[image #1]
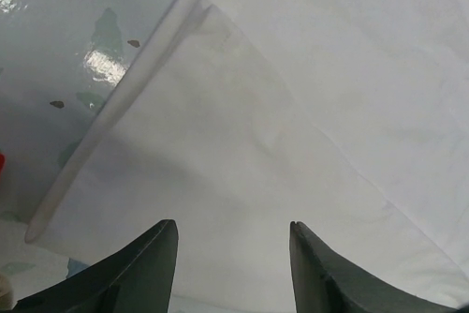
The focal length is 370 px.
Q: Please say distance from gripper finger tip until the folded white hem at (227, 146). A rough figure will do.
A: I estimate 0.06 m.
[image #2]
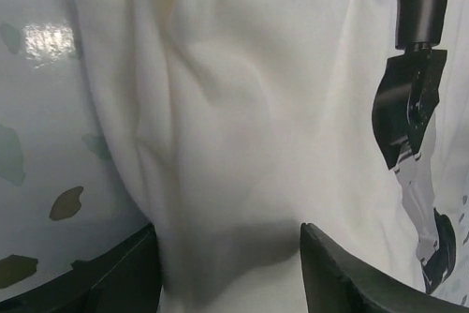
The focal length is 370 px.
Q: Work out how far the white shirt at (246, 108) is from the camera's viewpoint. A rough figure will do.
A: The camera is 0.13 m from the white shirt at (246, 108).
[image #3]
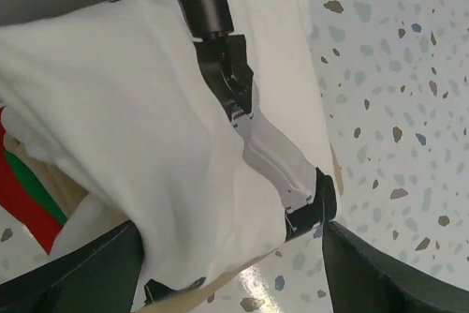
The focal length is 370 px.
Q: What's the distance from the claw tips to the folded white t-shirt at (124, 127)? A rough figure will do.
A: Around 0.06 m, I'd say.
